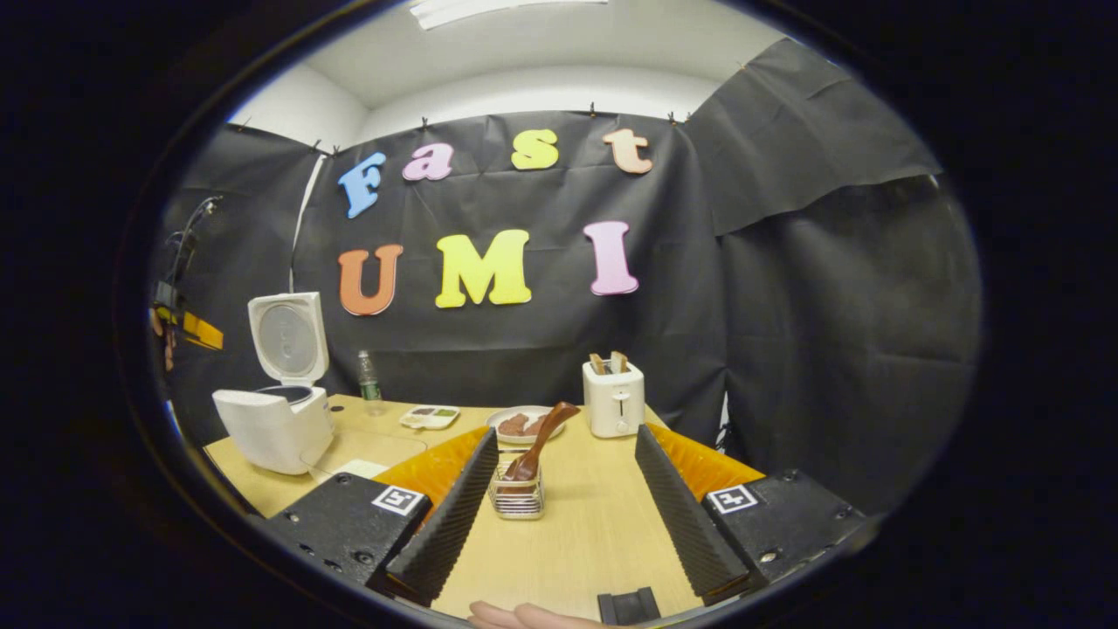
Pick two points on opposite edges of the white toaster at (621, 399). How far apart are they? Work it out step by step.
Physical span ≈ 13.1 cm
Edges: (584, 399), (644, 399)
Span in pixels = 644 − 584 = 60 px
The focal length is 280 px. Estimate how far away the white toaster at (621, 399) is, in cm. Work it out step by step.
Depth = focal length × physical span / span in pixels = 280 × 13.1 / 60 = 61.1 cm
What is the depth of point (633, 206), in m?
0.982
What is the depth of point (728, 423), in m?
0.914
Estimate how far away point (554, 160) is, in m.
1.003
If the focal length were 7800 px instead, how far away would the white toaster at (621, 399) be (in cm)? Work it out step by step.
Depth = focal length × physical span / span in pixels = 7800 × 13.1 / 60 = 1703.0 cm
